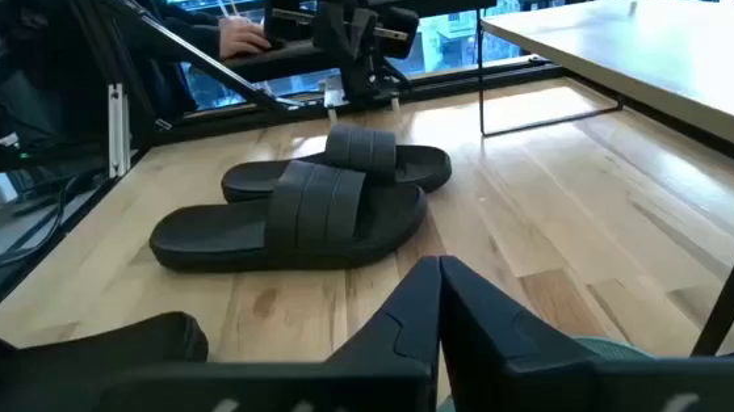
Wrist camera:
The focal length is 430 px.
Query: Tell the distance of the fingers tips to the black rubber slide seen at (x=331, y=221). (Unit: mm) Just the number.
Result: 250
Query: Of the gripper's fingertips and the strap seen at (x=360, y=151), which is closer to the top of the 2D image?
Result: the strap seen at (x=360, y=151)
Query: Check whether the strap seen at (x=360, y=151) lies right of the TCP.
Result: no
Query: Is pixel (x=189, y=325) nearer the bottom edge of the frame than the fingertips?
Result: yes
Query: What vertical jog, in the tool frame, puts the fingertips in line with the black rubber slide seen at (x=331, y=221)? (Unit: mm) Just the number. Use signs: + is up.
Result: -82
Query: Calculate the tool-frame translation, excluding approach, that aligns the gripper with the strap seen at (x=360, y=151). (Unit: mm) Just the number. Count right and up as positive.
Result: [-53, -49]
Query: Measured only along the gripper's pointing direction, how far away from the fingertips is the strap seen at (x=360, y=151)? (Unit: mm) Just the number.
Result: 326
